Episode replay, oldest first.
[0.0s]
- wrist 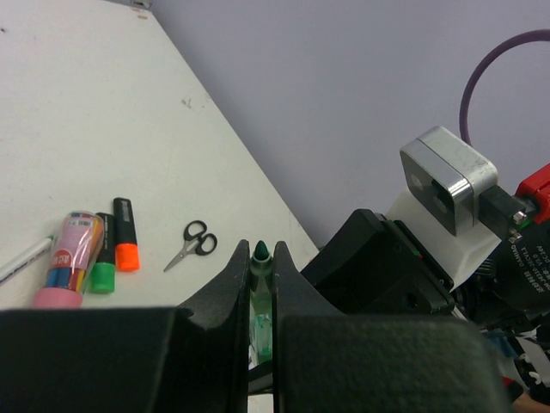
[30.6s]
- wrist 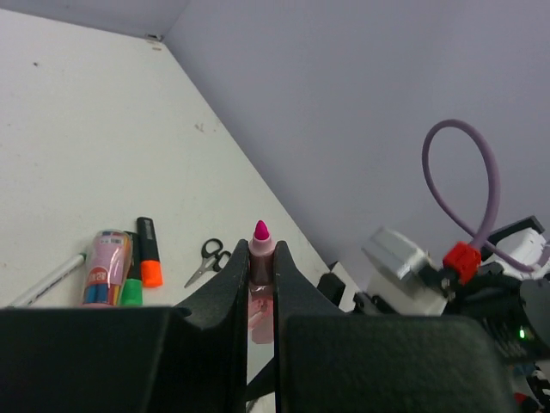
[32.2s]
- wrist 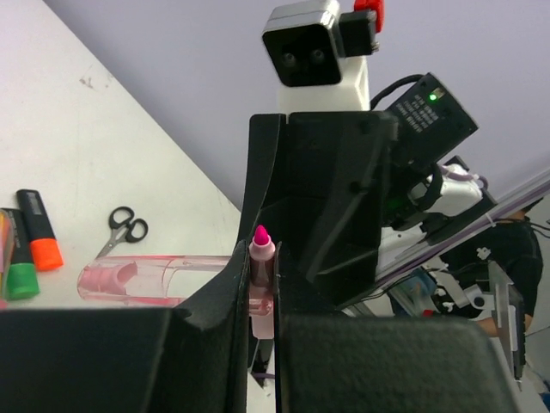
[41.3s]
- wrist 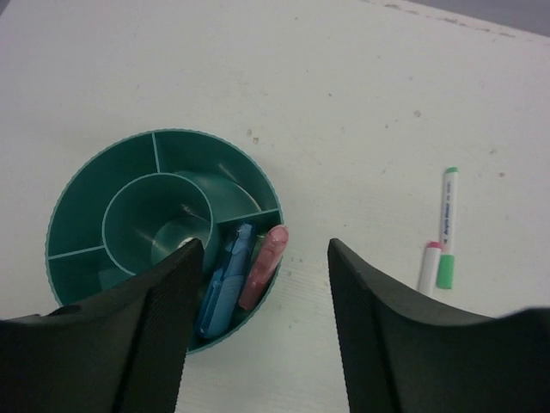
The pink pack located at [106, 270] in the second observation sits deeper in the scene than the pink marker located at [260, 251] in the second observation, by 23.7 centimeters.
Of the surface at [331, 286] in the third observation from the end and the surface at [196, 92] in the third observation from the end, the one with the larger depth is the surface at [196, 92] in the third observation from the end.
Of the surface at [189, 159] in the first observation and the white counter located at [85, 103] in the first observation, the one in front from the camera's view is the white counter located at [85, 103] in the first observation.
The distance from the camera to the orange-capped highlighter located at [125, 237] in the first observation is 43.3 centimeters.
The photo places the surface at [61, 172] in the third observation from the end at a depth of 44.0 centimeters.
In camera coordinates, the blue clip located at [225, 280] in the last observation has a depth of 22.1 centimeters.
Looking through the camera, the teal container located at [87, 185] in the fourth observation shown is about 23.4 centimeters away.
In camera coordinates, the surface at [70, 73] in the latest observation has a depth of 34.9 centimeters.
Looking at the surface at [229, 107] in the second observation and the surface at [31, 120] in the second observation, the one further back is the surface at [229, 107] in the second observation.
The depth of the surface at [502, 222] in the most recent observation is 33.3 centimeters.
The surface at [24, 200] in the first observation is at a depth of 38.0 centimeters.
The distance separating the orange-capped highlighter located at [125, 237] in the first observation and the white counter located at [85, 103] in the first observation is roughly 23.4 centimeters.
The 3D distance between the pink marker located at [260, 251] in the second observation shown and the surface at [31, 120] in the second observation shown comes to 47.7 centimeters.
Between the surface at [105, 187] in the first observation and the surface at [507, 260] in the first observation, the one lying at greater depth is the surface at [105, 187] in the first observation.
